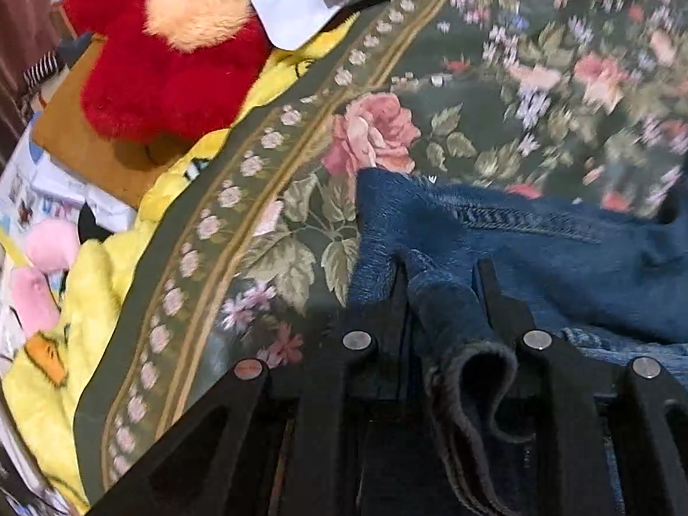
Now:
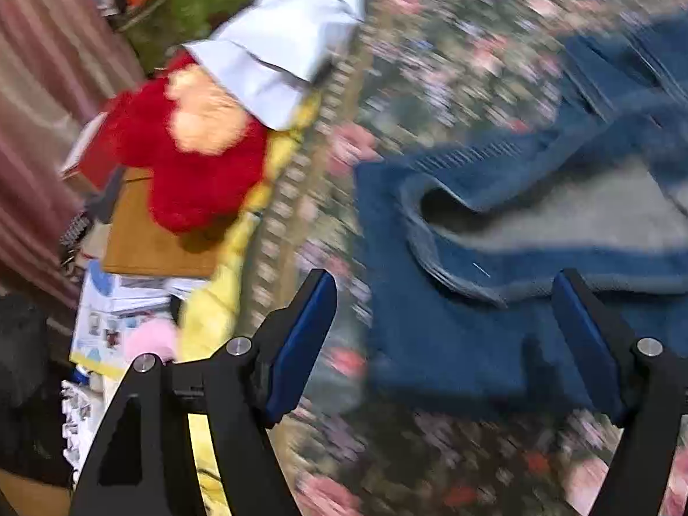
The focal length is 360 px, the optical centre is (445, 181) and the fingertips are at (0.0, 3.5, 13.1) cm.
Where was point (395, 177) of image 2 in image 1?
[418, 225]
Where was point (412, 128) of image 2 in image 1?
[474, 136]
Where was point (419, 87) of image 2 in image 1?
[497, 75]
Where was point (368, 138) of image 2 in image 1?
[402, 124]
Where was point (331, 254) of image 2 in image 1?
[282, 313]
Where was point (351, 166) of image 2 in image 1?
[359, 163]
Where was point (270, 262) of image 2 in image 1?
[179, 284]
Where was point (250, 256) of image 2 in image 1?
[161, 246]
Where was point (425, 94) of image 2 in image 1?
[508, 91]
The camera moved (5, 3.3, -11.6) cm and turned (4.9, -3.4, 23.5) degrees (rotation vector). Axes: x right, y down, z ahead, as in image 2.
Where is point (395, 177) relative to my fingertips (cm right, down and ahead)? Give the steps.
In image 1: (418, 225)
Lens distortion: small
With the camera's turn undone = (418, 225) rotated by (-4.9, 3.4, -23.5) degrees = (465, 259)
Parallax in y = 259 - 177 = 82 px
Pixels from centre = 259 - 181 = 78 px
Depth = (focal length * move down - pixels from centre * move ahead) / parallax = (360 * 3.3 - 78 * (-11.6)) / 82 = (1188 - (-904.8)) / 82 = 2092.8 / 82 = 25.5 cm
Right of the camera = (x - centre x) * depth / focal length = (395 - 445) * 25.5 / 360 = -3.5 cm
Down from the camera = (y - centre y) * depth / focal length = (177 - 181) * 25.5 / 360 = -0.3 cm
Offset = (right, down, depth) - fingertips = (-3.5, -0.3, 25.5) - (0.0, 3.5, 13.1) = (-3.5, -3.8, 12.4) cm
Would the fingertips close on that exact spot? no
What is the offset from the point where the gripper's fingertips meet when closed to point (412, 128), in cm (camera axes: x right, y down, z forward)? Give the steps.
In image 1: (474, 136)
Lens distortion: small
With the camera's turn undone = (474, 136) rotated by (-4.9, 3.4, -23.5) degrees = (481, 154)
Parallax in x = 481 - 412 = 69 px
Pixels from centre = 481 - 445 = 36 px
Depth = (focal length * move right - pixels from centre * move ahead) / parallax = (360 * 5 - 36 * (-11.6)) / 69 = (1800 - (-417.6)) / 69 = 2217.6 / 69 = 32.1 cm
Right of the camera = (x - centre x) * depth / focal length = (412 - 445) * 32.1 / 360 = -2.9 cm
Down from the camera = (y - centre y) * depth / focal length = (128 - 181) * 32.1 / 360 = -4.7 cm
Offset = (right, down, depth) - fingertips = (-2.9, -4.7, 32.1) - (0.0, 3.5, 13.1) = (-2.9, -8.2, 19.0) cm
Would the fingertips close on that exact spot? no
